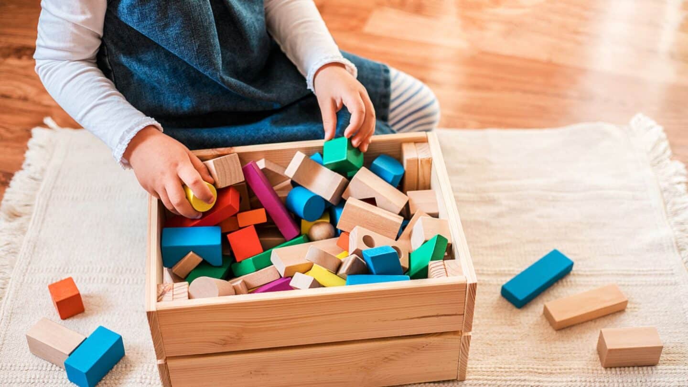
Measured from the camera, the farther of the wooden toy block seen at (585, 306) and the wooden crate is the wooden toy block.
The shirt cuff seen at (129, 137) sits 91.6 cm from the camera.
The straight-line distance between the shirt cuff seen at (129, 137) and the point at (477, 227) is 37.3 cm.
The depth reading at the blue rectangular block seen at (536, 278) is 100.9 cm.
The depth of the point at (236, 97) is 101.3 cm.
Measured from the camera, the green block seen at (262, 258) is 93.3 cm away.
